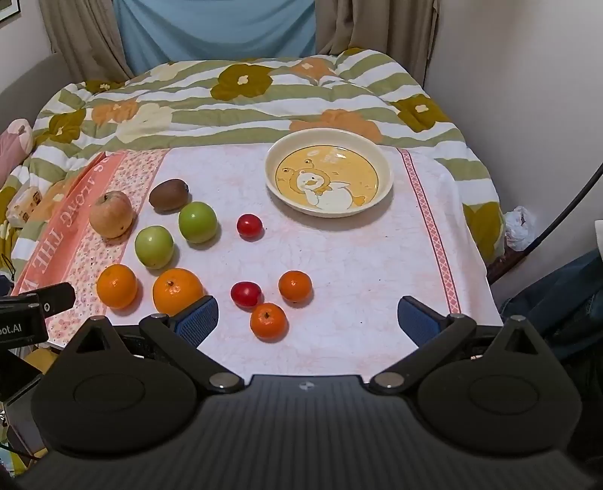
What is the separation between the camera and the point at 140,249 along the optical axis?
1.028ft

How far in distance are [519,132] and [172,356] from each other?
110.1 centimetres

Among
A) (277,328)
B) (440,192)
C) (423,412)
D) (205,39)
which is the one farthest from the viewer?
(205,39)

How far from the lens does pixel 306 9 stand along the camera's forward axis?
1185 millimetres

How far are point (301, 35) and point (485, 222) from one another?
1.37 m

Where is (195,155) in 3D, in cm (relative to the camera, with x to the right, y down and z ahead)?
(-20.4, -14.3, 48.6)

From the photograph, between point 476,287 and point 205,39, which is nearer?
point 476,287

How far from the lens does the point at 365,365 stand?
0.898 ft

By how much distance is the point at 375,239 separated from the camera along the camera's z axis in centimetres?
37.5

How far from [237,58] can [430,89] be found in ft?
3.65

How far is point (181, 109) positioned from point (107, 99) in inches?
19.69

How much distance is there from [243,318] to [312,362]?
0.306 feet

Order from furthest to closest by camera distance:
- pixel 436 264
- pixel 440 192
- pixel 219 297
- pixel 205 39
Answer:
pixel 205 39, pixel 440 192, pixel 436 264, pixel 219 297

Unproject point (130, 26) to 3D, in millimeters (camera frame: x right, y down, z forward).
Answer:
(-1016, -1196, 1060)

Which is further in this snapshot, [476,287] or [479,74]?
[479,74]

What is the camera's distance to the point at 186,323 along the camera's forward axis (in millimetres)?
99

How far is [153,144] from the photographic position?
0.83 meters

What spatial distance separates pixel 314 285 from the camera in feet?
1.10

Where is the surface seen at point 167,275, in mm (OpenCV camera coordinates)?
(-153, 49, 285)

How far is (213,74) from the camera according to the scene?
102.5cm

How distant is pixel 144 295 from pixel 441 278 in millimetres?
392

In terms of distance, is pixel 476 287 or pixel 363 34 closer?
pixel 476 287

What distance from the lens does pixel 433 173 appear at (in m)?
0.45
